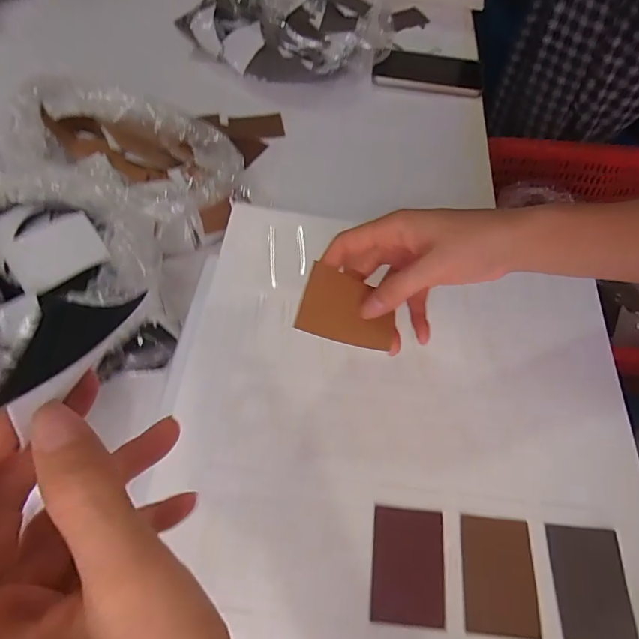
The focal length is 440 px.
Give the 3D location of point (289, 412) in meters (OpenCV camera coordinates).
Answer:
(-0.023, 0.072, 0.347)

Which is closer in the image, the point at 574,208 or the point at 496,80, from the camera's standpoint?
the point at 574,208

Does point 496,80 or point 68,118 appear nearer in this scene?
point 68,118

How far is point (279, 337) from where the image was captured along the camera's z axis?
14.69 inches

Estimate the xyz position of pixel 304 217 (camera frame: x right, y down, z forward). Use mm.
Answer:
(-14, -102, 441)

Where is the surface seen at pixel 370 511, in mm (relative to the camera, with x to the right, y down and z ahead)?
(36, 134, 311)

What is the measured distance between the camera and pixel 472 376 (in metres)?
0.37

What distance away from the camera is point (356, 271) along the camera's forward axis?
0.33 metres

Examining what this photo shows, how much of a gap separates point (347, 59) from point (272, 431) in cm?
50.1

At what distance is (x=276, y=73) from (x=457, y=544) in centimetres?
58.6

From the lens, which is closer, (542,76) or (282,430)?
(282,430)

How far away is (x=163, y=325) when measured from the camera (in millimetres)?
388

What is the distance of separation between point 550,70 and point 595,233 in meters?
0.58

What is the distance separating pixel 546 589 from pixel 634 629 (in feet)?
0.18

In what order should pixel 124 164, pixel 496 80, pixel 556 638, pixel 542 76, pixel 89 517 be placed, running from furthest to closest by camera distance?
pixel 496 80 → pixel 542 76 → pixel 124 164 → pixel 556 638 → pixel 89 517

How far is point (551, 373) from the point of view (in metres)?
0.37

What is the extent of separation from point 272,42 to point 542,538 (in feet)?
2.00

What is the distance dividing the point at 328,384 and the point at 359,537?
11.4cm

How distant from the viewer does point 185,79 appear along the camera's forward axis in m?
0.63

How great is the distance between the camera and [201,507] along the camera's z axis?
0.30m

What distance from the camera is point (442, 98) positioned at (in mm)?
604

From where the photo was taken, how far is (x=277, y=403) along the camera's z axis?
1.145ft

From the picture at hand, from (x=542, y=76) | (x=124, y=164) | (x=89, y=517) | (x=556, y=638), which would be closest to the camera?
(x=89, y=517)
